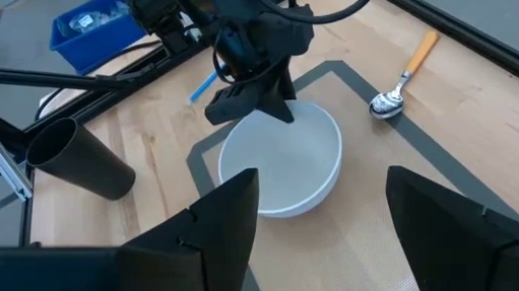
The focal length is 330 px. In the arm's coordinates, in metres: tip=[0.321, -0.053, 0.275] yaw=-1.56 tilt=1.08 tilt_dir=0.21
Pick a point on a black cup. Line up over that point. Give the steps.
Black cup: at (81, 157)
Where the gripper would land: below the picture
Error right in the picture: about -0.362 m
Error up in the picture: about 0.183 m
Picture right, in the arm's axes = (cos(yaw), sin(yaw)) = (cos(-1.56), sin(-1.56)) = (0.011, -1.000)
Picture up, in the arm's axes = (-sin(yaw), cos(yaw)) = (1.000, 0.011)
Move = error right * picture right + error up * picture up = -0.362 * (0.011, -1.000) + 0.183 * (1.000, 0.011) = (0.179, 0.364) m
Goal = tip + move = (0.321, -0.053) + (0.179, 0.364) = (0.500, 0.311) m
Distance to move = sqrt(0.179^2 + 0.364^2) = 0.406 m
Lined up already (within 0.02 m)? 0.406 >= 0.02, so no
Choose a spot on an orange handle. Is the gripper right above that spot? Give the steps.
Orange handle: at (423, 51)
Where the gripper would land: below the picture
Error right in the picture: about 0.100 m
Error up in the picture: about 0.341 m
Picture right, in the arm's axes = (cos(yaw), sin(yaw)) = (cos(-1.56), sin(-1.56)) = (0.011, -1.000)
Picture up, in the arm's axes = (-sin(yaw), cos(yaw)) = (1.000, 0.011)
Move = error right * picture right + error up * picture up = 0.100 * (0.011, -1.000) + 0.341 * (1.000, 0.011) = (0.342, -0.096) m
Goal = tip + move = (0.321, -0.053) + (0.342, -0.096) = (0.663, -0.149) m
Distance to move = sqrt(0.342^2 + (-0.096)^2) = 0.355 m
Lined up (within 0.02 m)? 0.355 >= 0.02, so no
